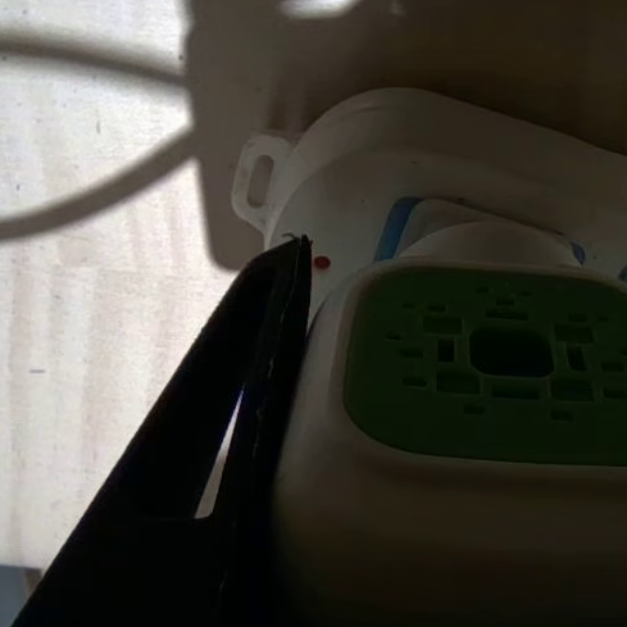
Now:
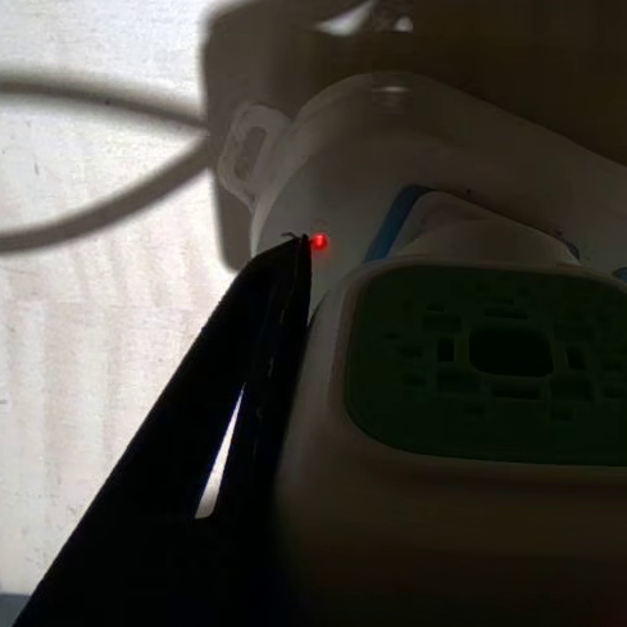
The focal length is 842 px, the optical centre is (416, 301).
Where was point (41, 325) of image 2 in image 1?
[89, 292]
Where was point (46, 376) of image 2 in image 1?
[90, 346]
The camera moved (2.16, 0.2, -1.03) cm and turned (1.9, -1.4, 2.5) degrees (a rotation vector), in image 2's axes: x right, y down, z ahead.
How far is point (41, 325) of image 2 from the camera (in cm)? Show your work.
In image 1: (89, 292)
Lens distortion: small
Corrected for the turn = (89, 292) rotated by (-1.9, 1.4, -2.5) degrees = (113, 334)
Shift in x = 113 - 41 = 72 px
Pixels from centre = 113 - 416 = -303 px
Depth = (focal length * move right - pixels from centre * move ahead) / shift = (842 * 2.16 - (-303) * (-1.03)) / 72 = (1818.72 - 312.09) / 72 = 1506.63 / 72 = 20.9 cm
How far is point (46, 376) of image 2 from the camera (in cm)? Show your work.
In image 1: (90, 346)
Lens distortion: small
Corrected for the turn = (90, 346) rotated by (-1.9, 1.4, -2.5) degrees = (115, 387)
Shift in x = 115 - 46 = 69 px
Pixels from centre = 115 - 416 = -301 px
Depth = (focal length * move right - pixels from centre * move ahead) / shift = (842 * 2.16 - (-301) * (-1.03)) / 69 = (1818.72 - 310.03) / 69 = 1508.69 / 69 = 21.9 cm
